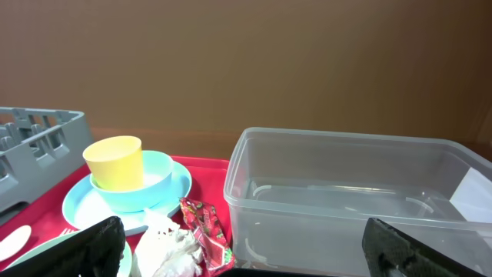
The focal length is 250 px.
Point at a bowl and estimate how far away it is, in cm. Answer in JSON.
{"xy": [128, 201], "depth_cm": 32.8}
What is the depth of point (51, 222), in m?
0.34
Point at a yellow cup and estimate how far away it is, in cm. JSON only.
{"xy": [113, 157], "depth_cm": 33.4}
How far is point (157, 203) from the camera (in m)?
0.35
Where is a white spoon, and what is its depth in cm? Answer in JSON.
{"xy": [12, 243], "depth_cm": 30.5}
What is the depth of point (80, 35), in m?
0.56
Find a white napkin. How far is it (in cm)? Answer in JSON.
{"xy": [167, 255], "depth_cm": 26.8}
